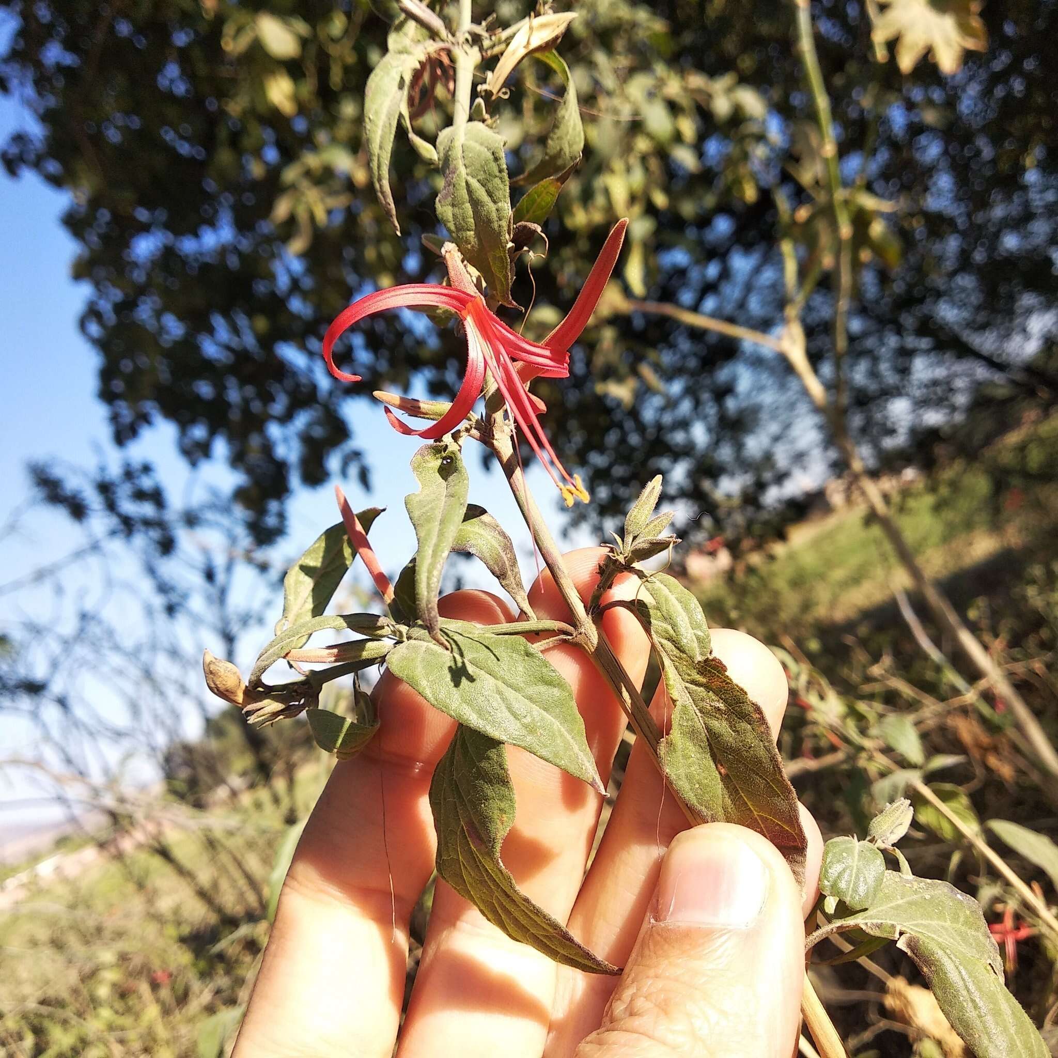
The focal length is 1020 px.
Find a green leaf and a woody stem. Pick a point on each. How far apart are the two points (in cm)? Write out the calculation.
Green leaf: pixel (717, 728), depth: about 14.1 cm
Woody stem: pixel (574, 599), depth: about 14.0 cm
Difference in the image plane: about 2.7 cm
Depth difference = 14.1 - 14.0 = 0.1 cm
Straight-line distance = sqrt(difference in the image plane^2 + depth difference^2) = sqrt(2.7^2 + 0.1^2) = 2.7 cm
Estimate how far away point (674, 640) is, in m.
0.14
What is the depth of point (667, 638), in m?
0.14
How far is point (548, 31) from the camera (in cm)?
15.0
